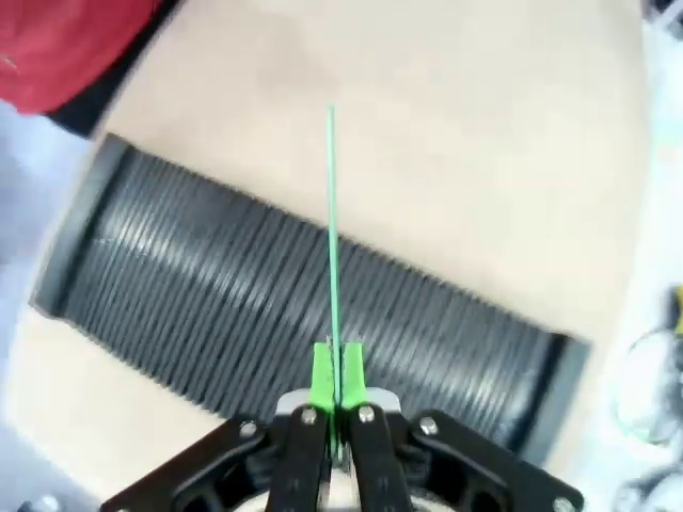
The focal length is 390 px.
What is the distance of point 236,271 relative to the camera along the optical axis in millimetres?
312

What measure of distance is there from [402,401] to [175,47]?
438 millimetres

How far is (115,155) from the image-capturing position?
0.987ft

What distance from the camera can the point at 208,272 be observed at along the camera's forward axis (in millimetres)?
311

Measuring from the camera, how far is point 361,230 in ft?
1.114

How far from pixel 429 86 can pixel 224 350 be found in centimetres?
31.8

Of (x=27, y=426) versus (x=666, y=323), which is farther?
(x=666, y=323)

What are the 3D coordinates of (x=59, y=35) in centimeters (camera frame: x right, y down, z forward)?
(-36.4, -29.2, 33.9)

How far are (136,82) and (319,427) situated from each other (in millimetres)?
427

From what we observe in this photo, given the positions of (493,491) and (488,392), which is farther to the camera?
(488,392)

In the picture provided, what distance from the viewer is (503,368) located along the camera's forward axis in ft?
0.979

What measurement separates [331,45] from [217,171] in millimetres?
180

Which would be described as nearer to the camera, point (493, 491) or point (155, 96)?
point (493, 491)

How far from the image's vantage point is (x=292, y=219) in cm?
31.9

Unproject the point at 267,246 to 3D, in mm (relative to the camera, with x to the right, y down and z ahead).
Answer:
(-61, -12, 315)

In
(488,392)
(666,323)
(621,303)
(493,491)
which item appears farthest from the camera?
(666,323)

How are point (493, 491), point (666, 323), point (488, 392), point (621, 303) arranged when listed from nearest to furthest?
point (493, 491), point (488, 392), point (621, 303), point (666, 323)

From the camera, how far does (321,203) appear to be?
1.125ft

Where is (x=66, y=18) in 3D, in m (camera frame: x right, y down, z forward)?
(-0.348, -0.308, 0.327)

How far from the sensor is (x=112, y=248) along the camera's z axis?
1.023ft

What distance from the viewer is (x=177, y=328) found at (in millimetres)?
304

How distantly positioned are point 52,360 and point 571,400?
19.58 inches

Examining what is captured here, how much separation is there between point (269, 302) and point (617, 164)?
40.3 cm
